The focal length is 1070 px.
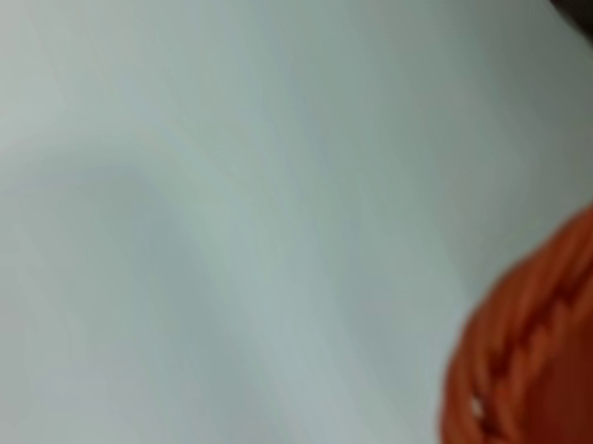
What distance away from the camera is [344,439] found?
0.272 meters

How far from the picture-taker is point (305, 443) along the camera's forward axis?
273mm

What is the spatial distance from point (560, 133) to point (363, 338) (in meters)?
0.078

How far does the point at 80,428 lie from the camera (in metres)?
0.281

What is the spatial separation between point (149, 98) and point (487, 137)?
0.313 ft

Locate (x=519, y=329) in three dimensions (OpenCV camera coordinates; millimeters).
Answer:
(38, 18, 181)

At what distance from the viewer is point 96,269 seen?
29.2 cm

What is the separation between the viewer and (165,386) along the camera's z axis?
281 millimetres

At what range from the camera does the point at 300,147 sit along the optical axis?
0.295m

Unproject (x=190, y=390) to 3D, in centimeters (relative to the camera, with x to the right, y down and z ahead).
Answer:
(-2.7, 4.3, 28.0)

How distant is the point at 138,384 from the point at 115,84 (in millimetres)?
86

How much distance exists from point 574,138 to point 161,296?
0.389 feet

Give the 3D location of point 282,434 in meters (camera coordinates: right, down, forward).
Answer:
(-0.003, 0.054, 0.274)

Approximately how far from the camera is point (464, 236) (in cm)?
28.3

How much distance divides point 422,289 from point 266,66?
78 millimetres

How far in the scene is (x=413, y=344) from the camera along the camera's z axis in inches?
10.88

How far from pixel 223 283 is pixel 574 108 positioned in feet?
0.350

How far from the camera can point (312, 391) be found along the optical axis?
0.276 metres
